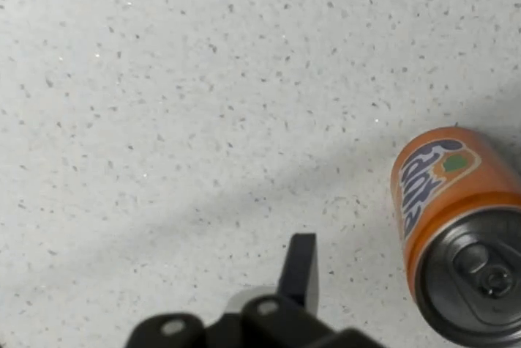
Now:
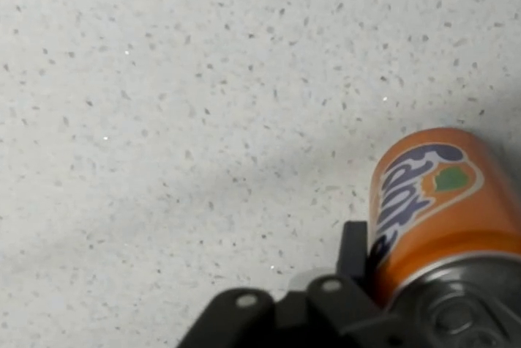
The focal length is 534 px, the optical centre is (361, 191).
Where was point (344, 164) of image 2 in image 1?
[347, 178]
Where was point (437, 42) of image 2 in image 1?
[414, 71]
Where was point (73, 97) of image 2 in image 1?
[116, 143]
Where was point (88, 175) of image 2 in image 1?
[131, 208]
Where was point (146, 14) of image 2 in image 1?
[176, 70]
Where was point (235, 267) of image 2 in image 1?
[260, 276]
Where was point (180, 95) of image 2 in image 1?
[207, 134]
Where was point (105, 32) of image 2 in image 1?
[142, 88]
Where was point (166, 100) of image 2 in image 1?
[195, 138]
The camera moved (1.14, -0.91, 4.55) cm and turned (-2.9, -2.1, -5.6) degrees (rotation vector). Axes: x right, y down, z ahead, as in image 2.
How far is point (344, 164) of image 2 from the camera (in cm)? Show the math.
Same point in image 1: (347, 178)
Lens distortion: small
Without the rotation = (347, 178) rotated by (2.9, 2.1, 5.6) degrees = (369, 151)
Shift in x = 369 - 344 = 25 px
Pixels from centre = 369 - 361 = 8 px
Depth = (focal length * move right - pixels from centre * move ahead) / shift = (534 * 1.14 - 8 * 4.55) / 25 = (608.76 - 36.4) / 25 = 572.36 / 25 = 22.9 cm
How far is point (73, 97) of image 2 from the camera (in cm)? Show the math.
Same point in image 1: (116, 143)
Lens distortion: small
Without the rotation = (116, 143) rotated by (2.9, 2.1, 5.6) degrees = (145, 94)
Shift in x = 145 - 73 = 72 px
Pixels from centre = 145 - 361 = -216 px
Depth = (focal length * move right - pixels from centre * move ahead) / shift = (534 * 1.14 - (-216) * 4.55) / 72 = (608.76 - (-982.8)) / 72 = 1591.56 / 72 = 22.1 cm
